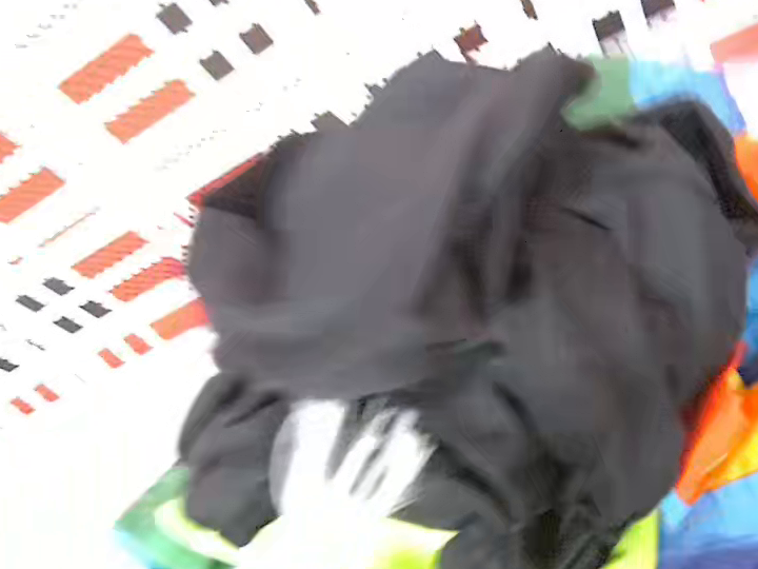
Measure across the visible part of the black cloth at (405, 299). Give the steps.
Actual size ≈ 14.3 cm
Edges: (191, 253), (721, 369)
Size in the image = sqrt((721 - 191)^2 + (369 - 253)^2) = 543 px
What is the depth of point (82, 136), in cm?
45.5
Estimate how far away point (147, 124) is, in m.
0.456
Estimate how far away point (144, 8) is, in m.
0.398
